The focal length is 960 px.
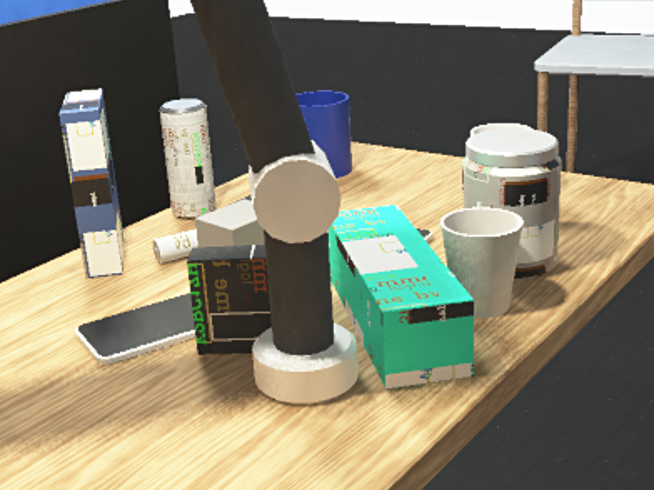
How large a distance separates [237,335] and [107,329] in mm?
129

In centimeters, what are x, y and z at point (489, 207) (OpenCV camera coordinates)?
(14.8, -3.4, 88.8)

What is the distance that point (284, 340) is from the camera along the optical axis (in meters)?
0.73

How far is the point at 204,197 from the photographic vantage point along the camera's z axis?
43.66 inches

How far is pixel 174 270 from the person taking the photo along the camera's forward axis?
0.98 m

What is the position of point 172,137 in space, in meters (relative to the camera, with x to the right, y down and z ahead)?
(-0.176, -0.122, 1.077)

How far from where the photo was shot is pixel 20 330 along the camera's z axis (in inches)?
34.26

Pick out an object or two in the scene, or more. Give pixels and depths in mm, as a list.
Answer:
- battery [174, 245]: 992 mm
- cup [482, 255]: 817 mm
- box [92, 182]: 936 mm
- can [187, 157]: 1084 mm

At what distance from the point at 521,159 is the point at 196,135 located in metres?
0.39

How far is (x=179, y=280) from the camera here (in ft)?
3.14

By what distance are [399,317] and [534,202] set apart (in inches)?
8.88

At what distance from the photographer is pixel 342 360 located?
72.7cm

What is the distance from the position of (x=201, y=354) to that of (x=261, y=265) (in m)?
0.10

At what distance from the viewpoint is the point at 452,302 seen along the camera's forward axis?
2.392 feet

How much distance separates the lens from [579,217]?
3.465 ft
